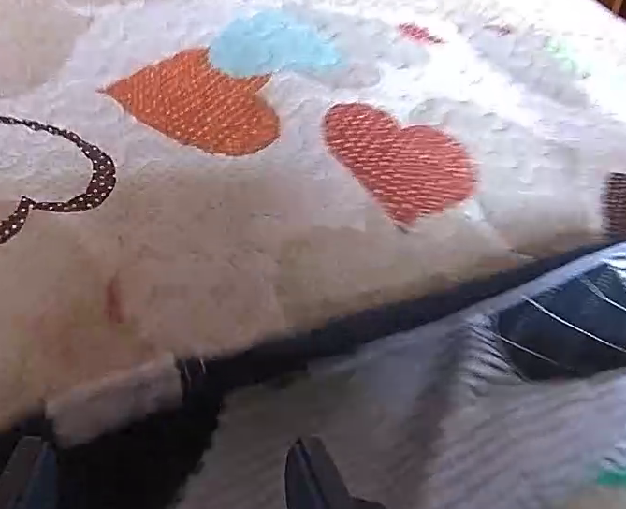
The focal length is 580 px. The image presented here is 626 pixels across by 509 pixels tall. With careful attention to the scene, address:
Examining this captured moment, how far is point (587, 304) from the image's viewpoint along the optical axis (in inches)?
10.58

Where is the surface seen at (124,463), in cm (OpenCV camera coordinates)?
(-6.0, 6.9, 17.2)

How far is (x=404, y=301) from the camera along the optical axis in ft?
0.820

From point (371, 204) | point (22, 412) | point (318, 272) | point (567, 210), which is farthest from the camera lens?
point (567, 210)

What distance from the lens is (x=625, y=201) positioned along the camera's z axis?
1.120 feet

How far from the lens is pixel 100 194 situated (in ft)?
0.877

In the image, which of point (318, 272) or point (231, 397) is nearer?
point (231, 397)

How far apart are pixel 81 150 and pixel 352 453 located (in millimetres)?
209

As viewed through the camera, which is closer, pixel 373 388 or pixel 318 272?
pixel 373 388

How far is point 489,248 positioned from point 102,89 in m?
0.241

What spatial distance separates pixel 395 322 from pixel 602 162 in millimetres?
236

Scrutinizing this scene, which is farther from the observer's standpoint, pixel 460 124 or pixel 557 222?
pixel 460 124

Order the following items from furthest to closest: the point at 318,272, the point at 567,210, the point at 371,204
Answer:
the point at 567,210
the point at 371,204
the point at 318,272

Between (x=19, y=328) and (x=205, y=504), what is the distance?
0.106 m

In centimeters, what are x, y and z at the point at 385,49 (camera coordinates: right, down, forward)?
(5.7, -14.6, 39.4)

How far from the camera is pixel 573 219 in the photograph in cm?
31.7

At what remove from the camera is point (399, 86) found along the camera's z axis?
0.365 metres

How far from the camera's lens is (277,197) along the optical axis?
0.919ft

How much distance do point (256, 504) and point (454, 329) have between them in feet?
0.361

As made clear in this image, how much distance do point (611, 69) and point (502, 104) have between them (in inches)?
7.73

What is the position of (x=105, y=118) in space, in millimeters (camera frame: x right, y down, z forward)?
(-116, -80, 308)

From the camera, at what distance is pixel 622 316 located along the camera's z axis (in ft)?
0.886

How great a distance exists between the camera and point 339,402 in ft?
0.681
